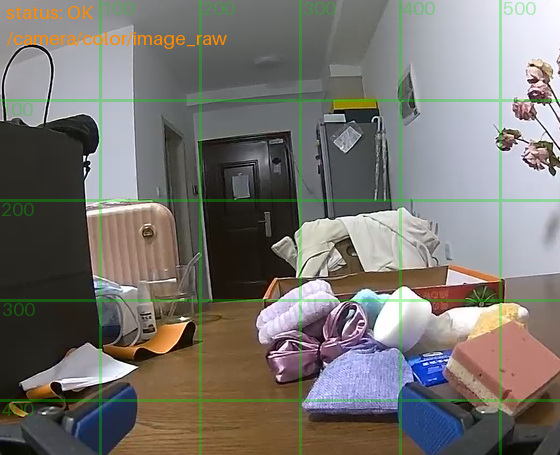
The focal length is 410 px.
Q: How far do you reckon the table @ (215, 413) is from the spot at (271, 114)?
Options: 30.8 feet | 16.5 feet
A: 16.5 feet
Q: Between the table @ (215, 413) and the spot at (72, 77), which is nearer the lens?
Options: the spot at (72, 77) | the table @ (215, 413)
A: the table @ (215, 413)
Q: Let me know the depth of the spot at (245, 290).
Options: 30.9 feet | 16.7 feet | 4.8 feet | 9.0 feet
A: 16.7 feet
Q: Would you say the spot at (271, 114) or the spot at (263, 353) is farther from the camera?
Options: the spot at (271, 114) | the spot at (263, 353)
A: the spot at (271, 114)
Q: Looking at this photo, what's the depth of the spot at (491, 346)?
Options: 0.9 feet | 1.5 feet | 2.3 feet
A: 0.9 feet
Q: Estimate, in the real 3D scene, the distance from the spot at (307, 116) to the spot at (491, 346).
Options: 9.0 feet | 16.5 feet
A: 16.5 feet
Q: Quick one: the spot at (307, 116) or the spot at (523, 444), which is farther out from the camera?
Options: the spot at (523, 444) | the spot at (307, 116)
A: the spot at (307, 116)
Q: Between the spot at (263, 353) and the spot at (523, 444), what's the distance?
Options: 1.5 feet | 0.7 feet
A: 1.5 feet
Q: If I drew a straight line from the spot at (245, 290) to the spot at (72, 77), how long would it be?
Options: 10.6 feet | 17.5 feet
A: 10.6 feet
